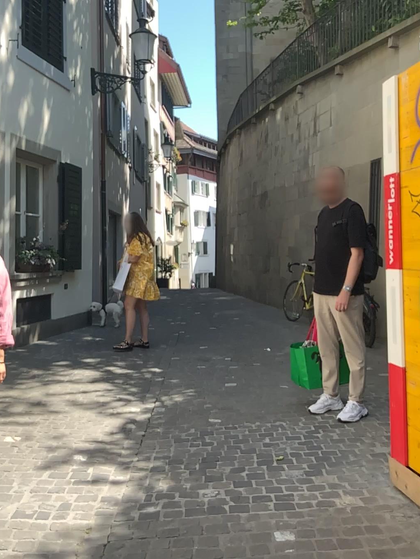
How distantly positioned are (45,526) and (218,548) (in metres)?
0.86

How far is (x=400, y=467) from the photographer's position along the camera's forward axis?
3.43 metres

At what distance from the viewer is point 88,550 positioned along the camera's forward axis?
2.96 m

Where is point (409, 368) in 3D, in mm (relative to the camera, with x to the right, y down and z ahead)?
(1014, 455, 3349)

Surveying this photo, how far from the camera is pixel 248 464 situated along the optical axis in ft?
12.9

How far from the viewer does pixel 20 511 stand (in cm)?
340

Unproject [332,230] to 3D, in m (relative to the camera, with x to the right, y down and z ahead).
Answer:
(0.91, -0.36, 4.85)

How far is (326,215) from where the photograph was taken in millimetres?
4884

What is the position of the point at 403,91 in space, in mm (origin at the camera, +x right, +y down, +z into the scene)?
(977, -948, 3244)

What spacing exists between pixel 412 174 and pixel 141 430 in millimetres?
2642

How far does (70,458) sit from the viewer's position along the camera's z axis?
4173 mm

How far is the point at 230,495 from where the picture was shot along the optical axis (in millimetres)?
3481

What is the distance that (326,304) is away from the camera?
4.97 meters

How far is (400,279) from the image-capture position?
336 centimetres
